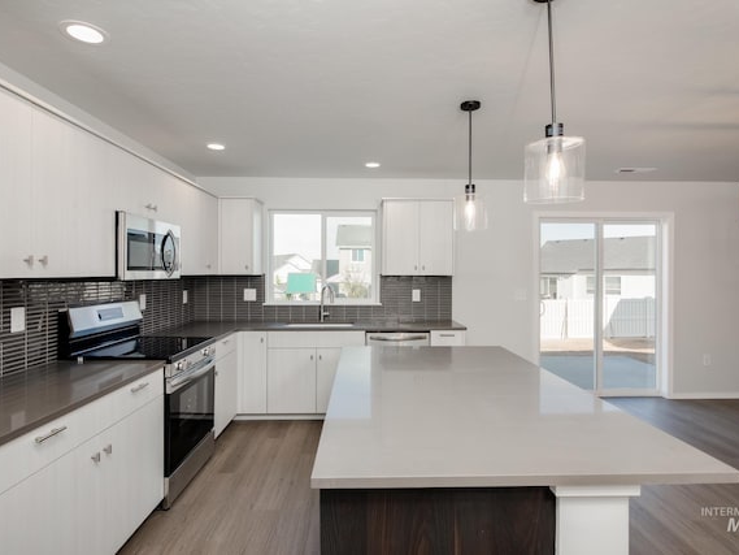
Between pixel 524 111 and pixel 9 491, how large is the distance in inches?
116

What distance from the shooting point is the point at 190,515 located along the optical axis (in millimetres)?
2361

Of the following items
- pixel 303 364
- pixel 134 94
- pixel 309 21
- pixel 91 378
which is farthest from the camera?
pixel 303 364

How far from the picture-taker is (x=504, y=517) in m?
1.19

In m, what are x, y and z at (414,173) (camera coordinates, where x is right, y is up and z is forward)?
(0.46, 1.05, 4.12)

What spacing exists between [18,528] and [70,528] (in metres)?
0.29

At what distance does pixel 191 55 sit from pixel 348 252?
2733 millimetres

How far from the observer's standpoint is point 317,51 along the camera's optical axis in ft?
6.09

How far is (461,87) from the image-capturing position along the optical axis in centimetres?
219

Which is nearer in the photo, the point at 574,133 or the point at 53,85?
the point at 53,85

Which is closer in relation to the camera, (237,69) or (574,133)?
(237,69)

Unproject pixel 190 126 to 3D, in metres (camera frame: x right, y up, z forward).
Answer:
(-1.23, 1.04, 2.86)

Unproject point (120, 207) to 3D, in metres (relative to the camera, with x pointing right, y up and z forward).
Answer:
(-1.43, 0.40, 2.39)

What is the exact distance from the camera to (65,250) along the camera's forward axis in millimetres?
1930

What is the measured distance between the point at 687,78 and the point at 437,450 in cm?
227

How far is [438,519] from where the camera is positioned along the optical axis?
119 centimetres

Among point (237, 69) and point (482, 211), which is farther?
point (482, 211)

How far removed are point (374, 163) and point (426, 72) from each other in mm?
1731

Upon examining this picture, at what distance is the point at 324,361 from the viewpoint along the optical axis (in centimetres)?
381

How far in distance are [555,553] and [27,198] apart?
230cm

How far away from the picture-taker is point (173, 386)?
239 cm

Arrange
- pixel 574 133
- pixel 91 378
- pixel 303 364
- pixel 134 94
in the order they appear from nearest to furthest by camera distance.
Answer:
pixel 91 378, pixel 134 94, pixel 574 133, pixel 303 364

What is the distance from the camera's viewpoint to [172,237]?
2967mm
